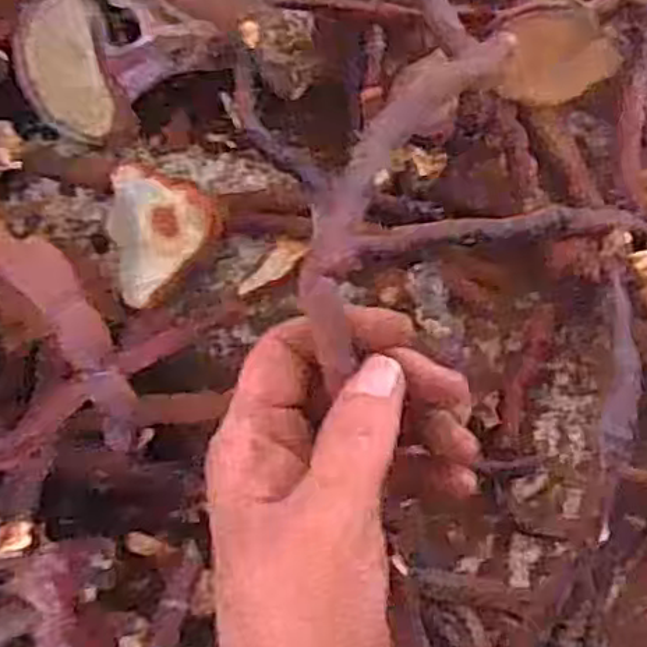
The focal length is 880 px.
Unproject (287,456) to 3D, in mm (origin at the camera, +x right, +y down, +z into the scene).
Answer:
(-10, 38, 257)

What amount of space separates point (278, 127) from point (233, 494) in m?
0.217

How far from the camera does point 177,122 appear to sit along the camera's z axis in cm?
41.9

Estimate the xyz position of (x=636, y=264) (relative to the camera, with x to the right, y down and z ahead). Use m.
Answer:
(0.136, -0.026, 0.369)

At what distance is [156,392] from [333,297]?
0.148 m

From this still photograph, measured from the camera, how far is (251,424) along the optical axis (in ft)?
0.854

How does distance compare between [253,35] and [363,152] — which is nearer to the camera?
[363,152]

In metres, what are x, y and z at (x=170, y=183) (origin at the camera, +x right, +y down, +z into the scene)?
(-0.064, -0.060, 0.383)

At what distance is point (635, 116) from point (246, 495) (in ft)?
0.854

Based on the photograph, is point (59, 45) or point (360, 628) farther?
point (59, 45)

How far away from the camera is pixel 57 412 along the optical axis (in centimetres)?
34.8

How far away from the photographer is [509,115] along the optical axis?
384 mm

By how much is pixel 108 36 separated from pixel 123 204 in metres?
0.080

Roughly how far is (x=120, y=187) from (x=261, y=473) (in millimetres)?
182

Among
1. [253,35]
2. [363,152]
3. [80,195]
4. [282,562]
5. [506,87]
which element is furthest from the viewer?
[80,195]

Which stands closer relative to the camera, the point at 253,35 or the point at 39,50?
the point at 253,35

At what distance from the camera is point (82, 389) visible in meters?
0.355

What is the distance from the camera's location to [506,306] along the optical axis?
402mm

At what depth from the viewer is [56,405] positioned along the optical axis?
0.348 metres

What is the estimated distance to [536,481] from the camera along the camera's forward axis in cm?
41.1

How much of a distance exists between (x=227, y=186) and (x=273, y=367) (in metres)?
0.170

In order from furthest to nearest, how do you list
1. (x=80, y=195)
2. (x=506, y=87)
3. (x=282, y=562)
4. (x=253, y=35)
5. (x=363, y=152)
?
(x=80, y=195) > (x=506, y=87) > (x=253, y=35) > (x=363, y=152) > (x=282, y=562)

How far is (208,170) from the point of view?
419 millimetres
